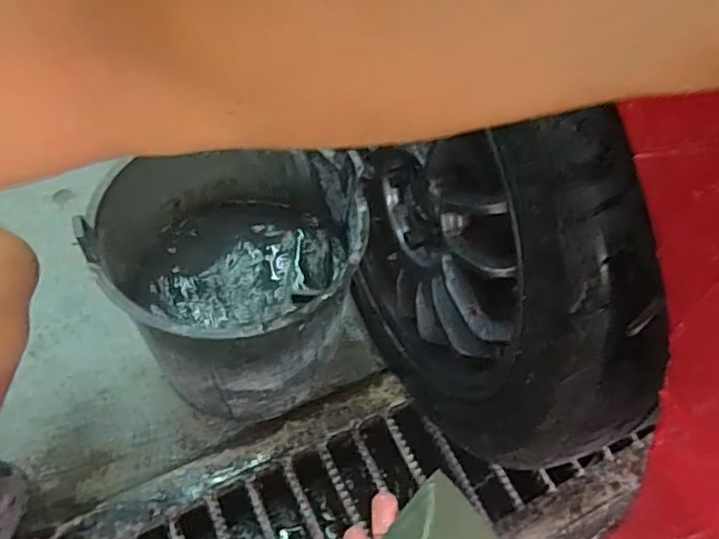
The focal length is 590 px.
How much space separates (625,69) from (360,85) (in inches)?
3.31

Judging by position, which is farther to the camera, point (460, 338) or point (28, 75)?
point (460, 338)

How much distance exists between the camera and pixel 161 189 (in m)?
0.77

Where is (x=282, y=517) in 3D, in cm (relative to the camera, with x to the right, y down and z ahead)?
(-11.4, 36.5, 87.1)

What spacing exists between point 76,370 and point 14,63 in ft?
2.55

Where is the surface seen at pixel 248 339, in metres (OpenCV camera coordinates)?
(-0.112, 0.071, 0.597)

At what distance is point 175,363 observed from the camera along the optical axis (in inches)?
26.99

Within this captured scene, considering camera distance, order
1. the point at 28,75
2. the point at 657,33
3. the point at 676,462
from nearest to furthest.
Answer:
the point at 28,75 < the point at 657,33 < the point at 676,462

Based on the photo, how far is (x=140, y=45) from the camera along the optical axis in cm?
16.3

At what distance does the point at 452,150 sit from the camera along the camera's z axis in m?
0.57

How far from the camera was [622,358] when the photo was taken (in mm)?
430

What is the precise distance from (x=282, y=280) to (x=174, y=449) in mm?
273

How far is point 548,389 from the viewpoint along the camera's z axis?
1.546ft

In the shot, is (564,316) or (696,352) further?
(564,316)

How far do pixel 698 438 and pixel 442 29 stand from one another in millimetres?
294

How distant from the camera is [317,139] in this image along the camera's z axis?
0.681 ft

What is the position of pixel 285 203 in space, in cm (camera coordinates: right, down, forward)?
(-10.3, -9.3, 83.1)

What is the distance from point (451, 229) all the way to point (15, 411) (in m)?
0.64

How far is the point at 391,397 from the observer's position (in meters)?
0.85

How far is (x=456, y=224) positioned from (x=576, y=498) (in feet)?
1.51

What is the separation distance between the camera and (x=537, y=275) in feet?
1.47

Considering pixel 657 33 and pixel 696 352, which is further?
pixel 696 352

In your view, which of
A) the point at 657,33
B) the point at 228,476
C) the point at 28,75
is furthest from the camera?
the point at 228,476
